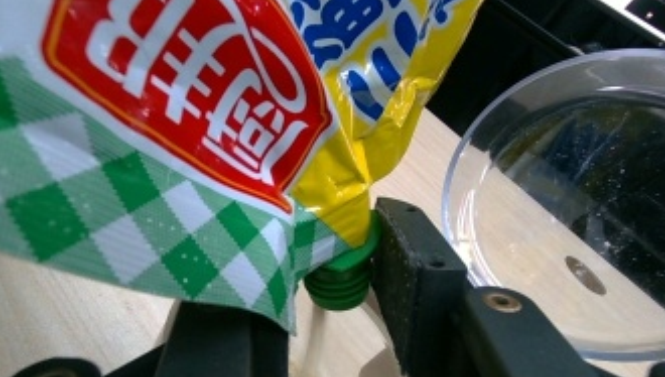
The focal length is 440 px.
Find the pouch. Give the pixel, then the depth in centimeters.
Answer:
[172,115], 5.4 centimeters

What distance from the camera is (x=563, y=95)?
135mm

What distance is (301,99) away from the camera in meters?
0.071

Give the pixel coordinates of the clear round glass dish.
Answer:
(595,206)

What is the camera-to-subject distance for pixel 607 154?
0.436 feet

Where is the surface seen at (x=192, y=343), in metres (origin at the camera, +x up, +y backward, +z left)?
(-0.022, -0.060, 0.020)

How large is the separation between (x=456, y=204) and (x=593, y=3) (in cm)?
161.6

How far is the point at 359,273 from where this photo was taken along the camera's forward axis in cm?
9.5

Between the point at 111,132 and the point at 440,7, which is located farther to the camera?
the point at 440,7

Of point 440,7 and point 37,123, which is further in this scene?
point 440,7

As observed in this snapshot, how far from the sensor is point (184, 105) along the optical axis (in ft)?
0.183

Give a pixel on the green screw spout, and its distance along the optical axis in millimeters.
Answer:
(339,275), 91 millimeters

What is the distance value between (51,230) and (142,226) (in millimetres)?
11

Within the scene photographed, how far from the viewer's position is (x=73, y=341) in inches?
6.50

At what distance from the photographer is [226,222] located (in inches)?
2.41

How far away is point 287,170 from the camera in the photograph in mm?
75

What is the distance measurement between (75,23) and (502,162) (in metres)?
0.133

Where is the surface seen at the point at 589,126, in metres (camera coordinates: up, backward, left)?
(0.018, -0.134, -0.074)

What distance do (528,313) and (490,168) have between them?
85 millimetres

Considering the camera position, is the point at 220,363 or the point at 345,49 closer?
the point at 220,363
